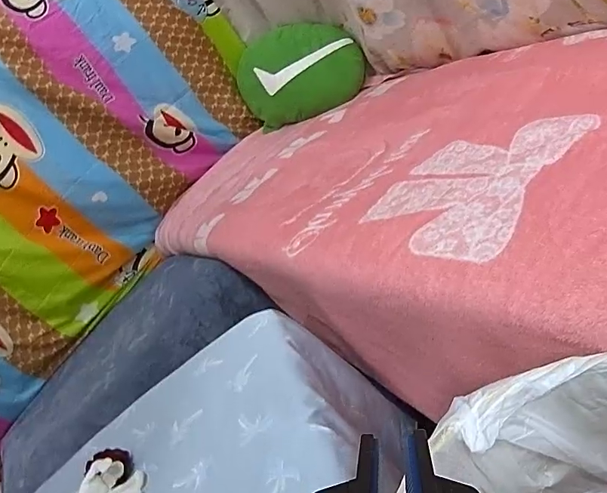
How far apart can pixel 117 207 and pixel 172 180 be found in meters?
0.167

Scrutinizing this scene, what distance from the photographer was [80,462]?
2.005 ft

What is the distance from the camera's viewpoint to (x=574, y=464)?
11.42 inches

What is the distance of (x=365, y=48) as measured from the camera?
118.4cm

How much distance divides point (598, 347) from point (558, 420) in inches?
2.57

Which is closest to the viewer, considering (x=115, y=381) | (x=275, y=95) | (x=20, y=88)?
(x=115, y=381)

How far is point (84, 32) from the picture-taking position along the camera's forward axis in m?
1.021

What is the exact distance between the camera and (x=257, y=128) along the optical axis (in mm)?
1360

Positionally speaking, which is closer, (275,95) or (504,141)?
(504,141)

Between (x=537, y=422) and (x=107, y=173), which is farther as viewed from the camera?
(x=107, y=173)

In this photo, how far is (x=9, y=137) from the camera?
935mm

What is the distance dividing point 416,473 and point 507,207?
36.9 cm

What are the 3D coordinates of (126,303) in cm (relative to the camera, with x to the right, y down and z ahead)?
(-44.9, 12.6, 111.9)

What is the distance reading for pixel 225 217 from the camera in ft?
2.958

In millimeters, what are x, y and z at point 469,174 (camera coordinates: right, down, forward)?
(183, -87, 503)

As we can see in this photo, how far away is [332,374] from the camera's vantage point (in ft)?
1.751

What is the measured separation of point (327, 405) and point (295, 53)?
3.467 feet

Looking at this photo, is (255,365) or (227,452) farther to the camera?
(255,365)

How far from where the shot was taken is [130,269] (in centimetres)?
118.5

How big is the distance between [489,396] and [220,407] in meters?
0.315

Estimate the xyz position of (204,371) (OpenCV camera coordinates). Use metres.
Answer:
(-0.132, 0.156, 0.584)

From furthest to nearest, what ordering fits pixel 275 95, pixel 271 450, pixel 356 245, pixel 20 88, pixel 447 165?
pixel 275 95, pixel 20 88, pixel 447 165, pixel 356 245, pixel 271 450

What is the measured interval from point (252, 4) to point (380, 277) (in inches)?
43.74
